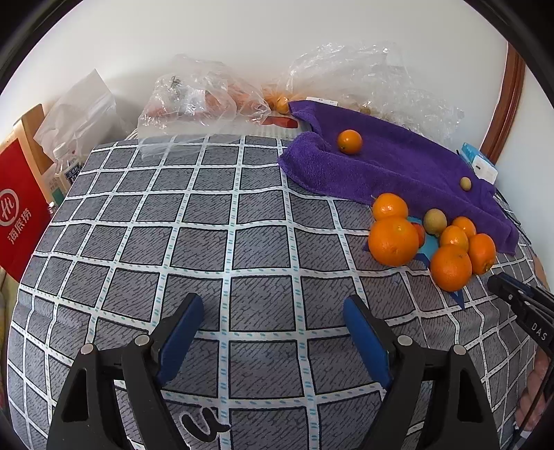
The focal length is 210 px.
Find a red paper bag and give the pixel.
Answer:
(21, 215)

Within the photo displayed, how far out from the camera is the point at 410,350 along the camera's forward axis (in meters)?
0.061

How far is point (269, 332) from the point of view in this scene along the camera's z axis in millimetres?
107

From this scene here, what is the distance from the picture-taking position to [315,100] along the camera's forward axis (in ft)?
1.035

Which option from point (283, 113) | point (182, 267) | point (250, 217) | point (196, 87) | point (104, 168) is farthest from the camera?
point (283, 113)

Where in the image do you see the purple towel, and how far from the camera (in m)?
[398, 166], 0.246 m

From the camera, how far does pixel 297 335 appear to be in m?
0.107

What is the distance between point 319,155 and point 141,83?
19.33 inches

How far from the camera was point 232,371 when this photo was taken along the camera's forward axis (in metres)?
0.091

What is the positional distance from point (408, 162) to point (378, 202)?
0.182 metres

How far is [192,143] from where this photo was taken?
213 millimetres

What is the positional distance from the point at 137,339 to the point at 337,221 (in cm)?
15.9

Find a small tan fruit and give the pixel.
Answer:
(465, 182)

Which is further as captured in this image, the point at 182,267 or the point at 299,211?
the point at 299,211

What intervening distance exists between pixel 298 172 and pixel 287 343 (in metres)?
0.142

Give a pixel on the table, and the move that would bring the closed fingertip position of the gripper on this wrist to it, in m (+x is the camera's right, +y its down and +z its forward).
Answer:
(194, 235), offset (-0.056, -0.038, 0.014)

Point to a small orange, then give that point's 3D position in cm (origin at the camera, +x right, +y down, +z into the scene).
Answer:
[350, 141], at (9.1, -11.8, 22.3)

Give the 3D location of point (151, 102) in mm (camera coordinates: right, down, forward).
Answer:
(-167, -188, 210)

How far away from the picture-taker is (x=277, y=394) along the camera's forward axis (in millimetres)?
85

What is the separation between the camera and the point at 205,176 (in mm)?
188

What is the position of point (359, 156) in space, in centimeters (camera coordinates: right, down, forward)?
(10.9, -10.6, 24.0)

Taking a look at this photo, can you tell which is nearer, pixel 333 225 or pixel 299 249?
pixel 299 249
